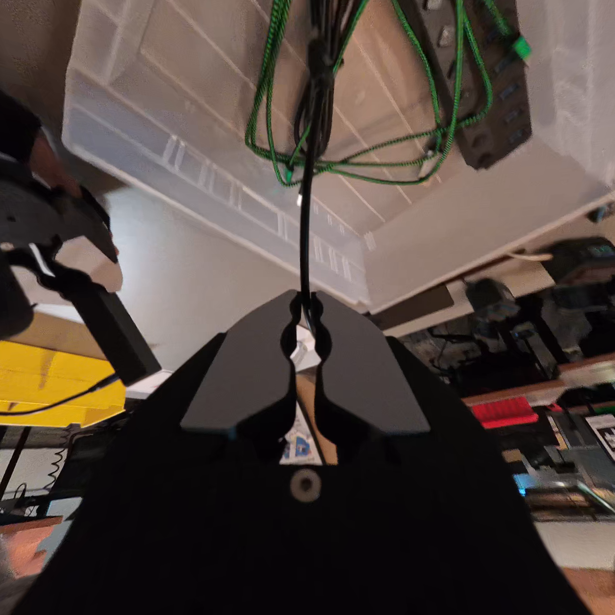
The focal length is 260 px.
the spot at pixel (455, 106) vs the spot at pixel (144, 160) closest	The spot at pixel (144, 160).
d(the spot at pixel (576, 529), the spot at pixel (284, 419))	7868mm.
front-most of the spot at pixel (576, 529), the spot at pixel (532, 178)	The spot at pixel (532, 178).
